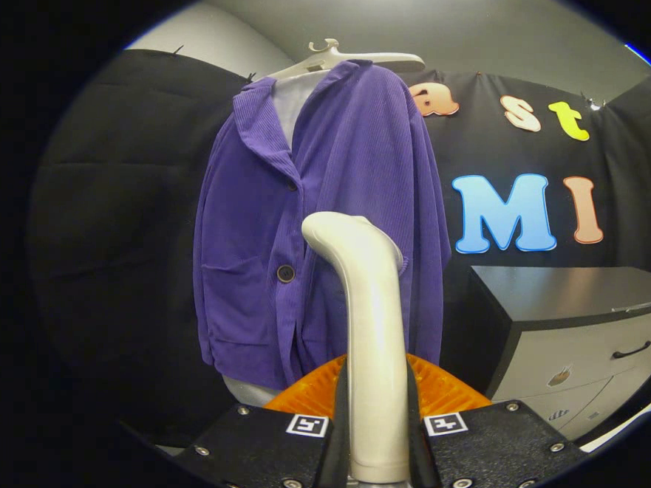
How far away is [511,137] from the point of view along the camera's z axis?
0.63 m

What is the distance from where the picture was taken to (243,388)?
0.35 meters

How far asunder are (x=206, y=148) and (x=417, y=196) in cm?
99.1

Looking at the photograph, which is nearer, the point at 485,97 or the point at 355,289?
the point at 355,289

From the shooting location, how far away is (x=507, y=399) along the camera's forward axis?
180 mm

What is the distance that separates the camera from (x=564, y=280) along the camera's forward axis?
0.880 feet

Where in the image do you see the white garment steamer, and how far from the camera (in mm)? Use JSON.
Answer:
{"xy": [368, 331], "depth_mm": 115}

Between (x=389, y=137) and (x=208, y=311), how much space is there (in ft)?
1.30

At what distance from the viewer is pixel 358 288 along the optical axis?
0.13 m

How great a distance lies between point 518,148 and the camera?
2.010 feet

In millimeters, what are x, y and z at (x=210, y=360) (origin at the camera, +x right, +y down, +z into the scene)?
(-238, 249, 380)

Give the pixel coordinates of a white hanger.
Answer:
[338,55]

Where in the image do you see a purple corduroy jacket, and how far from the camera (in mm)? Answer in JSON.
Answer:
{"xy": [346, 179], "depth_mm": 269}

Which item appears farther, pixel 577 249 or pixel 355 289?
pixel 577 249

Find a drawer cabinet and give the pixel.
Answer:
[582, 331]

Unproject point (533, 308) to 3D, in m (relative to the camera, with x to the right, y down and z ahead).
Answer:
(0.247, 0.092, 0.204)

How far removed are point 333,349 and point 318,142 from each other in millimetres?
287

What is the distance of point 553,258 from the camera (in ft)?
1.72

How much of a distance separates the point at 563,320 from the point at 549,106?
1122 mm

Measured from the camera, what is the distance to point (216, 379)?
0.79 m

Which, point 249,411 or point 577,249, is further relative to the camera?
point 577,249
